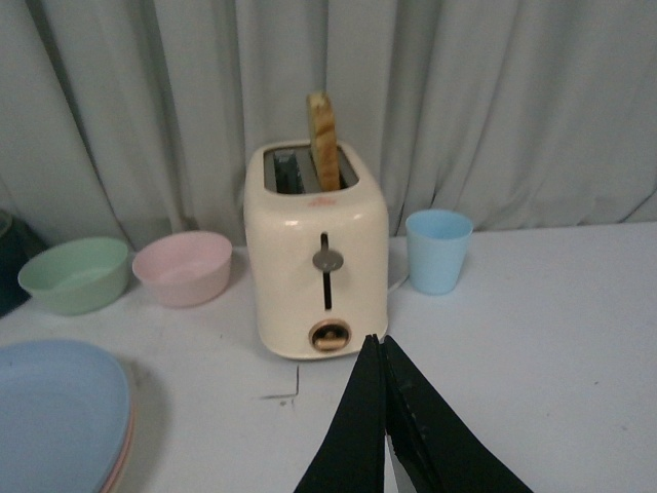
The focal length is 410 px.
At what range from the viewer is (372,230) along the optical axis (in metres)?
0.341

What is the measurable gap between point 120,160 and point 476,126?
1.465 ft

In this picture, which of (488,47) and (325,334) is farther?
(488,47)

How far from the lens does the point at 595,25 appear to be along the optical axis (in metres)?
0.450

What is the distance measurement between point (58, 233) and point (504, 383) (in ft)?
1.924

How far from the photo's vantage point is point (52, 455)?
1.065ft

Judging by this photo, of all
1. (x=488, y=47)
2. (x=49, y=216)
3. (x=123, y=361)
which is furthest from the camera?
(x=49, y=216)

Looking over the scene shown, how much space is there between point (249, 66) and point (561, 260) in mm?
467

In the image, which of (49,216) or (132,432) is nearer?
(132,432)

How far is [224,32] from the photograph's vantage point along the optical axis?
0.431 metres

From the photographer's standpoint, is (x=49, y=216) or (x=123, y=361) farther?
(x=49, y=216)

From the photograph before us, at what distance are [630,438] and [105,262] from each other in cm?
60.7

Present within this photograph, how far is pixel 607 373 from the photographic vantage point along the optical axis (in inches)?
15.24

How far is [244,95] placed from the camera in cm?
45.7

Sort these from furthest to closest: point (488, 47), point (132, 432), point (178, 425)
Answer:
1. point (488, 47)
2. point (178, 425)
3. point (132, 432)

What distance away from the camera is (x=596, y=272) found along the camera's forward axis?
20.75 inches

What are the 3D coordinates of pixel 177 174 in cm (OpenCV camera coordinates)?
(-19.8, -10.1, 53.0)

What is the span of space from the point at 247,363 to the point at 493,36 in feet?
1.422

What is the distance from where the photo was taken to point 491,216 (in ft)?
1.979

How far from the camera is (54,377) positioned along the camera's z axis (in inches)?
15.00

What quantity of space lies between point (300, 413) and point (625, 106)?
0.536 meters

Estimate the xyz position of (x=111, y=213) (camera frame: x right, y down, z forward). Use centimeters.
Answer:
(-29.5, -5.2, 55.2)

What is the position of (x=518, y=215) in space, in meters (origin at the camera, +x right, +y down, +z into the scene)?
(0.283, -0.054, 0.606)
